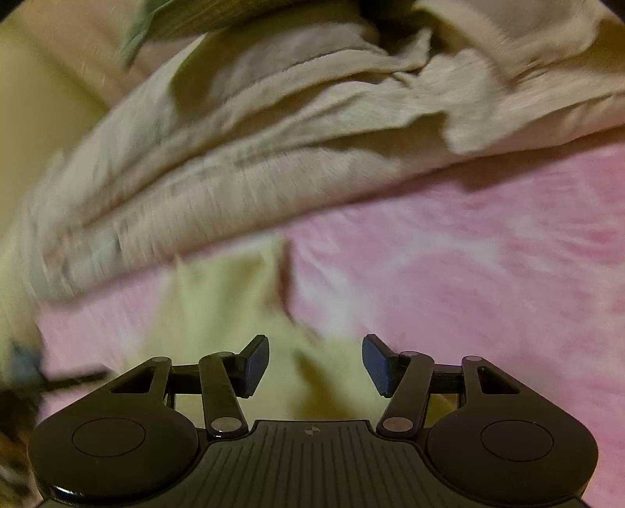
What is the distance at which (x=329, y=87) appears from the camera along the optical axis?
18.9 cm

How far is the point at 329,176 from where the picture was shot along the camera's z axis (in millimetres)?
221

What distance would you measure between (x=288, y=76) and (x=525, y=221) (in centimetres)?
20.6

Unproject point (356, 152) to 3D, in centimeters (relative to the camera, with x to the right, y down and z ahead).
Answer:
(4.3, -9.1, 20.8)

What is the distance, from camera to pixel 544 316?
0.438ft

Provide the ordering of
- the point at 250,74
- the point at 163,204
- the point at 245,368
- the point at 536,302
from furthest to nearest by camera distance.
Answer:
the point at 163,204
the point at 250,74
the point at 536,302
the point at 245,368

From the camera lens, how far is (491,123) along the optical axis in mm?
158

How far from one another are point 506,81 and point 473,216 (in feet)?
0.359

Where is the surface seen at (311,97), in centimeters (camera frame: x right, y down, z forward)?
(0.8, -13.4, 19.5)

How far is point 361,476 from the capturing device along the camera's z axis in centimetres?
4.4

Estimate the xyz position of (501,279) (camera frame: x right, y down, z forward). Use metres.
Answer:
(0.133, 0.005, 0.159)

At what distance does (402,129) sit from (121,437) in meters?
0.229

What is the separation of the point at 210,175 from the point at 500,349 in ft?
0.919

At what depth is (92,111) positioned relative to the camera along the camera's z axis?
1057 mm

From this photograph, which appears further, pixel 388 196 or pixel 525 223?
pixel 388 196

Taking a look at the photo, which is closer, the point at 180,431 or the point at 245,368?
the point at 180,431

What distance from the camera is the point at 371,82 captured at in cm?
18.3

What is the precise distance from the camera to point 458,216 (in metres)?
0.191

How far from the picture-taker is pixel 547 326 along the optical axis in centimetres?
13.0

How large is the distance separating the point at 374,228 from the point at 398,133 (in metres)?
0.077

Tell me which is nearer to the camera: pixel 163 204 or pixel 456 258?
pixel 456 258

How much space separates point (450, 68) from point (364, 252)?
16.3 cm

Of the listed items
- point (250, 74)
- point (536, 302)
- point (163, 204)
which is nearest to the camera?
point (536, 302)
